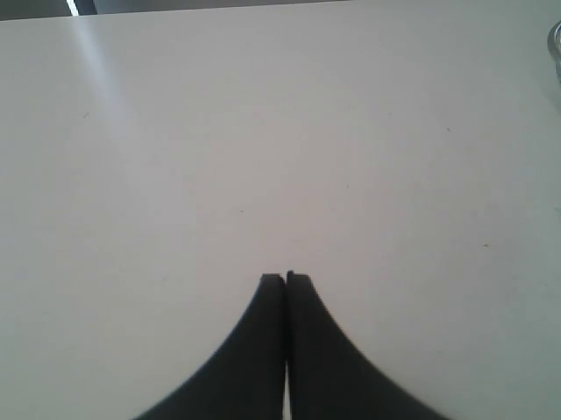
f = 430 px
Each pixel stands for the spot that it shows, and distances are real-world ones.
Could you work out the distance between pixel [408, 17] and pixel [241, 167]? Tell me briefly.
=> roughly 0.380 metres
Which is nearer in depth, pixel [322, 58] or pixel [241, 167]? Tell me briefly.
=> Pixel [241, 167] is closer to the camera.
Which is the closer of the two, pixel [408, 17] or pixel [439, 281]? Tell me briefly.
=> Pixel [439, 281] is the nearer one.
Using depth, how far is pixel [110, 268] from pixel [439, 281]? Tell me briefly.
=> Best guess: 0.219 metres.
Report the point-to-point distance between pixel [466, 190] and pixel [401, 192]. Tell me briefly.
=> ~0.049 metres
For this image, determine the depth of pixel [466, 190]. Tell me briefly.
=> The depth is 0.334 metres.
